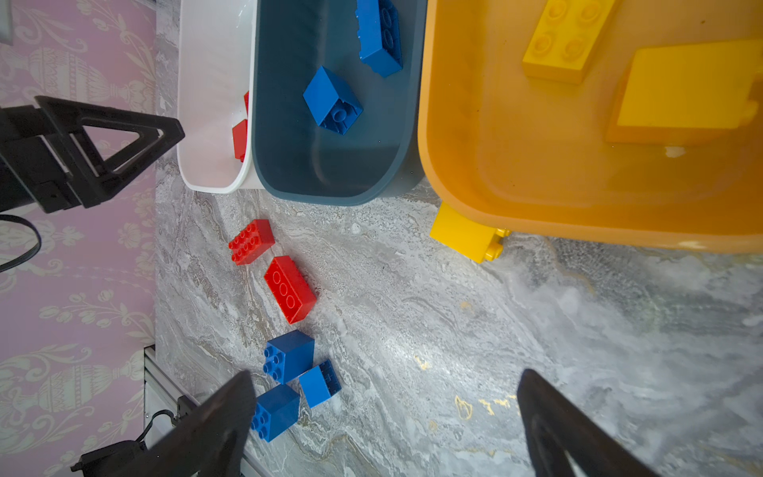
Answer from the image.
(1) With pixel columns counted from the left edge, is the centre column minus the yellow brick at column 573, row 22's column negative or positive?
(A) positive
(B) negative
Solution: B
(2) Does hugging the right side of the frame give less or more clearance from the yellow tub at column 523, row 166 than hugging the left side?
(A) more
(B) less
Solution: B
